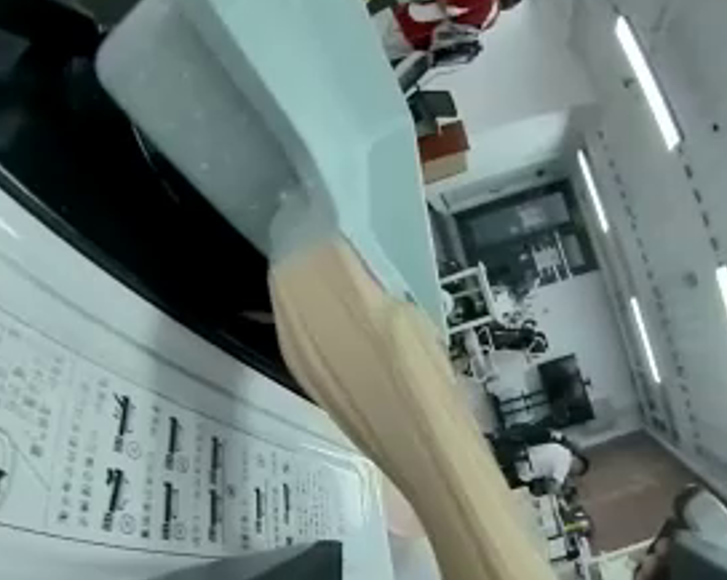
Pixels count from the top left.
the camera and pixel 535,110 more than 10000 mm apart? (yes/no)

no

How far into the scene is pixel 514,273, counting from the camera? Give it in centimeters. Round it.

453

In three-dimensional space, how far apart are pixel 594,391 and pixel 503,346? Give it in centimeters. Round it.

131

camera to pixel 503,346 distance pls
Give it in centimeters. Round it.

401

